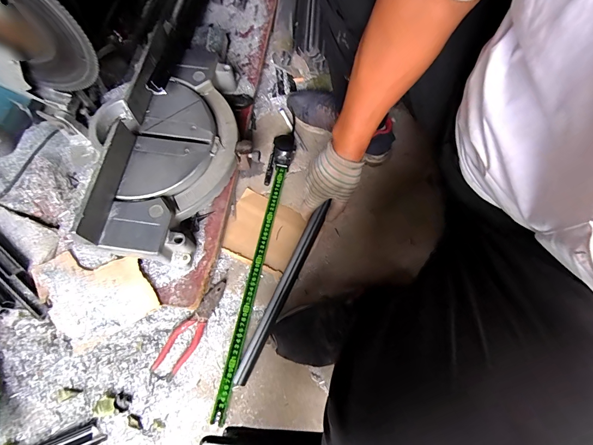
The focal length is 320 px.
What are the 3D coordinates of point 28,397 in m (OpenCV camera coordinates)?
(-0.473, 0.308, 0.561)

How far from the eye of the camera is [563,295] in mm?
243

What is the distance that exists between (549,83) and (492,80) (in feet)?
0.223

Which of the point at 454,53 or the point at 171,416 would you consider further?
the point at 171,416

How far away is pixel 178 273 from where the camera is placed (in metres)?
0.617

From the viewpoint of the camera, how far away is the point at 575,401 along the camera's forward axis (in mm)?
203

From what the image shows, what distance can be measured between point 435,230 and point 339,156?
0.313m

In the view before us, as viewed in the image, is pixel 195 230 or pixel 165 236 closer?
pixel 165 236

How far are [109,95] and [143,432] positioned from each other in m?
0.651

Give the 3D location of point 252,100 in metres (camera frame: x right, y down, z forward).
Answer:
(-0.107, -0.298, 0.774)

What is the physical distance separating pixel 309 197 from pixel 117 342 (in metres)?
0.454

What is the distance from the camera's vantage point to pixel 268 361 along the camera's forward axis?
23.74 inches

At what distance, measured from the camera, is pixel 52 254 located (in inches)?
24.74

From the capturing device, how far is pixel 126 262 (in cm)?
61.3

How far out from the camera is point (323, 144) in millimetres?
771

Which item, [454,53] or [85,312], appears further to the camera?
[85,312]

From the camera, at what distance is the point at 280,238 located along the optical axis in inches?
26.95

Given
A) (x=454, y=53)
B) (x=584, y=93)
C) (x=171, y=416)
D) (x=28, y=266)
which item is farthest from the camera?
(x=28, y=266)

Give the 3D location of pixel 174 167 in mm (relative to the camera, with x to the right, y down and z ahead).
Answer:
(-235, -106, 613)

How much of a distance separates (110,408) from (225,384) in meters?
0.200

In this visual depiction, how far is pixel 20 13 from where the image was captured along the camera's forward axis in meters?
0.412

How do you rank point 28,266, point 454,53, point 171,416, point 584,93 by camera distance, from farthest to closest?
1. point 28,266
2. point 171,416
3. point 454,53
4. point 584,93

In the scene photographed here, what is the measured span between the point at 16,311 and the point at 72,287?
11.1cm
